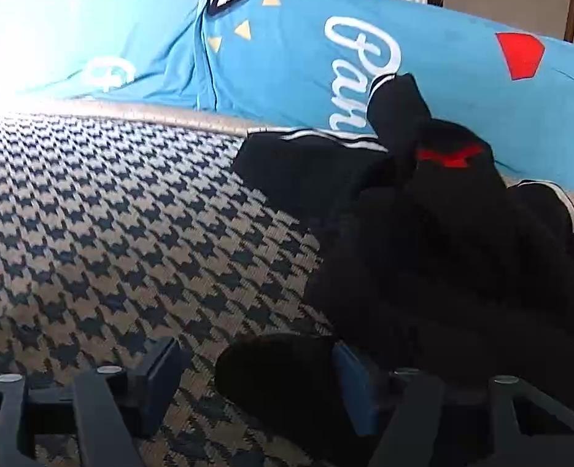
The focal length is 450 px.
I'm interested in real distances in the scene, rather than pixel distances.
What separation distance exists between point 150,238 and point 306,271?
0.329 feet

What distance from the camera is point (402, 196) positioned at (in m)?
0.264

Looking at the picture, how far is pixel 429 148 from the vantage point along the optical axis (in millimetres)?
301

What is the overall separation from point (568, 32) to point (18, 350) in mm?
4433

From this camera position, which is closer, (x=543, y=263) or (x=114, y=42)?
(x=543, y=263)

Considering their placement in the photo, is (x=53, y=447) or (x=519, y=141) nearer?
(x=53, y=447)

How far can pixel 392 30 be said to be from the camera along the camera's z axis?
0.437m

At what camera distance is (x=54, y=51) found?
49.6cm

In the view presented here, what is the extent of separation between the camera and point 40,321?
20.5cm

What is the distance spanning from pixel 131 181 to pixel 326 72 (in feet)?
0.771

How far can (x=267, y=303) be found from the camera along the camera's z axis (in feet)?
0.807

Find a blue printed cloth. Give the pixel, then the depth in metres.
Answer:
[313, 61], 0.454 metres

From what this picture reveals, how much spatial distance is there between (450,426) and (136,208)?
0.276m

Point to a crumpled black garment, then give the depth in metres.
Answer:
[466,258], 0.234 metres

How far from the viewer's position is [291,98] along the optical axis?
1.525 ft

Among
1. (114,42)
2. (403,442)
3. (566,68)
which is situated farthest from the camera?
(114,42)

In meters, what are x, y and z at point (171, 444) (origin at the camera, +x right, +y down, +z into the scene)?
(-0.044, 0.082, 0.160)

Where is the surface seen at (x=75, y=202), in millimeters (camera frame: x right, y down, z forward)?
(-154, -23, 308)

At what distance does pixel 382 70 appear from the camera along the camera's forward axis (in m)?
0.445
